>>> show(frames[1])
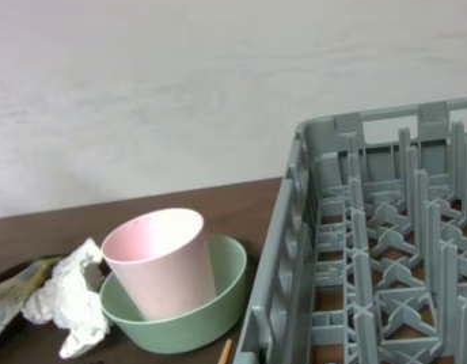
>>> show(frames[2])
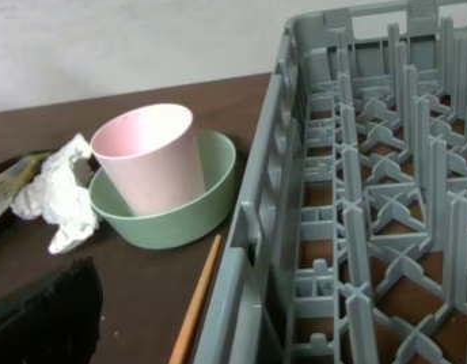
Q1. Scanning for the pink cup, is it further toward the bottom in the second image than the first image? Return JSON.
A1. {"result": "no"}

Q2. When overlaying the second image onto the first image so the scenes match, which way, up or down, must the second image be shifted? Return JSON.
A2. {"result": "down"}

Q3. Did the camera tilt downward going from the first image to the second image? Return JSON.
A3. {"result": "yes"}

